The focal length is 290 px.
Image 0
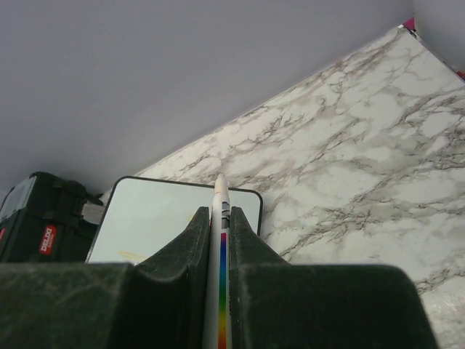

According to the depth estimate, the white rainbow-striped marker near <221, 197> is 162 mm from the camera.
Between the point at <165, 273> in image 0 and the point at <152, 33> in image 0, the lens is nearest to the point at <165, 273> in image 0.
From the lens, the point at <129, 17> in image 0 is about 548 mm away.
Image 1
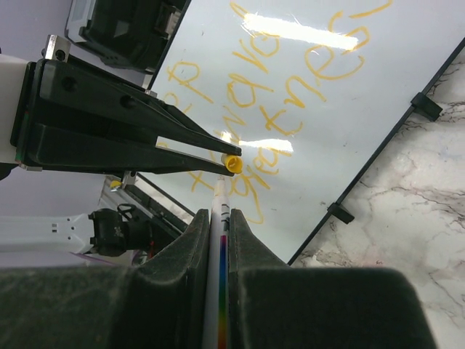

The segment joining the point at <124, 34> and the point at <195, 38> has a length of 248 mm.
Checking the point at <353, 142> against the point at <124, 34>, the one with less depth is the point at <353, 142>.
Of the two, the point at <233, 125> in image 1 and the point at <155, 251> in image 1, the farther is the point at <155, 251> in image 1.
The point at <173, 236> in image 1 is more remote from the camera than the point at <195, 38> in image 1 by 233 mm.
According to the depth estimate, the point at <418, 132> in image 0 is 483 mm from the camera.
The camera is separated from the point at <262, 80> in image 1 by 350 mm.
